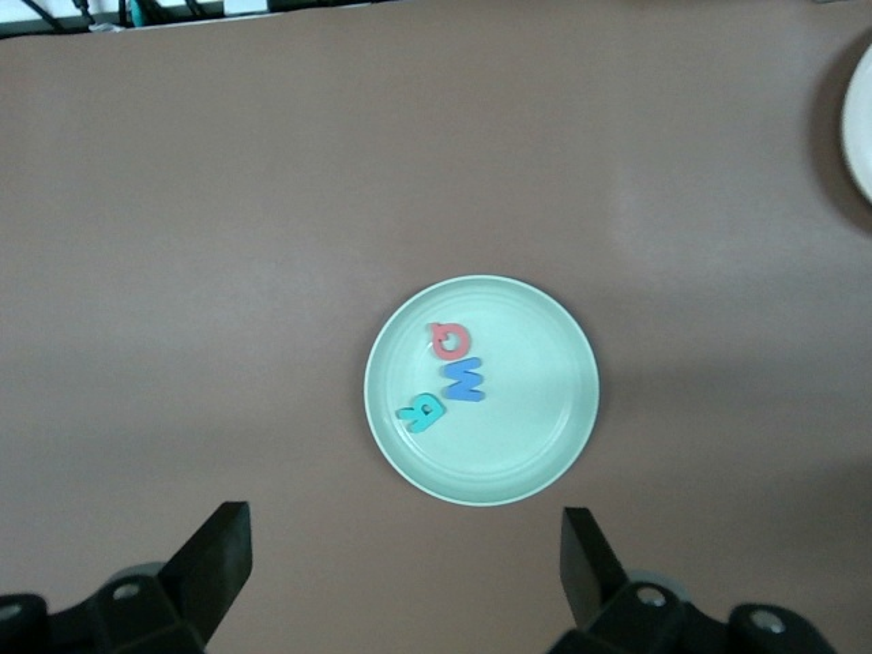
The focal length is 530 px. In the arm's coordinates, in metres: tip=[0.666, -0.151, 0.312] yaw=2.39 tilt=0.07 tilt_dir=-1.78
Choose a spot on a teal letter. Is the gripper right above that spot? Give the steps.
Teal letter: pixel (425, 409)
Going straight down, the gripper lands at: (442, 392)
Offset right in the picture ≈ -0.015 m
Offset up in the picture ≈ -0.014 m
Picture right, in the arm's axes = (cos(yaw), sin(yaw)) = (cos(2.39), sin(2.39)) = (-0.731, 0.683)
Picture up, in the arm's axes = (-sin(yaw), cos(yaw)) = (-0.683, -0.731)
Move = offset right · picture right + offset up · picture up = -0.015 · (-0.731, 0.683) + (-0.014) · (-0.683, -0.731) = (0.021, 0.000) m
Target = tip + move = (0.666, -0.151) + (0.021, 0.000) = (0.687, -0.151) m
Length of the move = √(0.021² + 0.000²) = 0.021 m
Lined up (within 0.02 m)? 0.021 ≥ 0.02, so no
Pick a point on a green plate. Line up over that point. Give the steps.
Green plate: pixel (488, 450)
Going straight down, the gripper lands at: (442, 392)
Offset right in the picture ≈ 0.041 m
Offset up in the picture ≈ -0.052 m
Picture right, in the arm's axes = (cos(yaw), sin(yaw)) = (cos(2.39), sin(2.39)) = (-0.731, 0.683)
Picture up, in the arm's axes = (-sin(yaw), cos(yaw)) = (-0.683, -0.731)
Move = offset right · picture right + offset up · picture up = 0.041 · (-0.731, 0.683) + (-0.052) · (-0.683, -0.731) = (0.006, 0.066) m
Target = tip + move = (0.666, -0.151) + (0.006, 0.066) = (0.672, -0.085) m
Length of the move = √(0.006² + 0.066²) = 0.066 m
Lined up to begin with (within 0.02 m)? 0.066 ≥ 0.02, so no
